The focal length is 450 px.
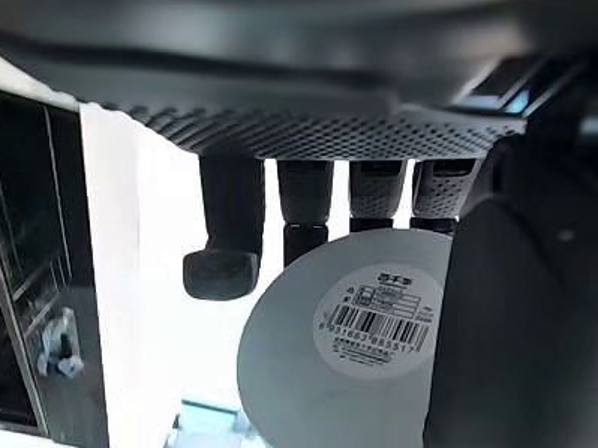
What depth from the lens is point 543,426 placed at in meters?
0.04

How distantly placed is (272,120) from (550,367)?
6.2cm

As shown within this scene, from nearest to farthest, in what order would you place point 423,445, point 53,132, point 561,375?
1. point 561,375
2. point 423,445
3. point 53,132

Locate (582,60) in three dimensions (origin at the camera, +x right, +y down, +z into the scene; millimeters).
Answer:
(29, -16, 46)

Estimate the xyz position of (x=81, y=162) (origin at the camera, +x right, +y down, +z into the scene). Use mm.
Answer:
(-175, -48, 389)

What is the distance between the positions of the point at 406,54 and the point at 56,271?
0.50 meters

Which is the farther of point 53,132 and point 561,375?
point 53,132

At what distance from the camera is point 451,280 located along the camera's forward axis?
58 mm

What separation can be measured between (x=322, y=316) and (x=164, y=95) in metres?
0.07

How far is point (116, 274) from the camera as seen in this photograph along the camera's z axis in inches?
16.74

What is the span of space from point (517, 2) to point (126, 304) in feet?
1.54

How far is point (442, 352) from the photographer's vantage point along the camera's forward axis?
2.43 inches

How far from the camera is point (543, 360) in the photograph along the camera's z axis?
0.131ft

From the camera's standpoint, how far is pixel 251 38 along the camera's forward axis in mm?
49

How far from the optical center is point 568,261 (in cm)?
3.7

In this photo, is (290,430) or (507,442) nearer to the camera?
(507,442)

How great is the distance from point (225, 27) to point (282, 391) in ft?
0.25

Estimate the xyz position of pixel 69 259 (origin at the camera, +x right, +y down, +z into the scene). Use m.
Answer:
(-0.225, 0.037, 0.459)

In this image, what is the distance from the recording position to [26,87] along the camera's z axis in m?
0.35

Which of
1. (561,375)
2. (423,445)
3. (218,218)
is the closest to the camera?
(561,375)

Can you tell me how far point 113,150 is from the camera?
34.8 cm

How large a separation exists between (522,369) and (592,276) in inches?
0.51

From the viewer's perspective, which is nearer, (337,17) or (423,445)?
(337,17)
